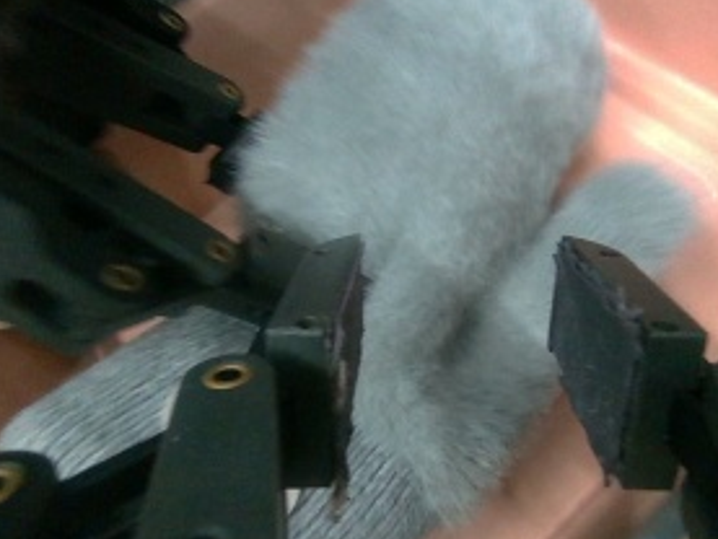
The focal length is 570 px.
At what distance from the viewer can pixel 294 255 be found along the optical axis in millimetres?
127

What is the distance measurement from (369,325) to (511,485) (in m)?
0.072

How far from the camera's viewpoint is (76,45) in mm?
126

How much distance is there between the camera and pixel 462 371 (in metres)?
0.142

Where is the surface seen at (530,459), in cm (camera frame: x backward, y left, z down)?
(-16.5, -5.1, 5.7)

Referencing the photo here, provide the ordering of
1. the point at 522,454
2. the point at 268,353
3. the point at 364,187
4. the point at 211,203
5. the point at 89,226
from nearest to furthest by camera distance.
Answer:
the point at 268,353 → the point at 89,226 → the point at 364,187 → the point at 522,454 → the point at 211,203

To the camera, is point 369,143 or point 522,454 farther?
point 522,454

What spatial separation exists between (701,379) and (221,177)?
0.123 meters

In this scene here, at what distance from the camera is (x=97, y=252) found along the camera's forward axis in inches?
3.78

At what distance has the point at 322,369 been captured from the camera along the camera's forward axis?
72mm

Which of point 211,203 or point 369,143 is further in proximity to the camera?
point 211,203

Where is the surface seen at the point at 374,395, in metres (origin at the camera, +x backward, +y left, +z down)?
(-0.132, -0.004, 0.029)

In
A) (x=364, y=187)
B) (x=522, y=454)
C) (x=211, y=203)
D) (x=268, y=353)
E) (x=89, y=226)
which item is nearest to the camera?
(x=268, y=353)

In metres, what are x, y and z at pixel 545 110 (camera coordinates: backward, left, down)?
(-0.155, -0.053, -0.045)

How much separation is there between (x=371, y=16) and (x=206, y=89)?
0.046 m

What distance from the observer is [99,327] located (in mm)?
92

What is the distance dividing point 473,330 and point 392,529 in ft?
0.170

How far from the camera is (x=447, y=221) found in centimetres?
13.7

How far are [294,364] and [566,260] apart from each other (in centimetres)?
5.1

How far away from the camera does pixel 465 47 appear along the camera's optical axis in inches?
5.73

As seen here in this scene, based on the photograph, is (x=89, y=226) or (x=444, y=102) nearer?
(x=89, y=226)

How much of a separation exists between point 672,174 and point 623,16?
0.214ft

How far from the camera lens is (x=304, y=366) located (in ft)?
0.236
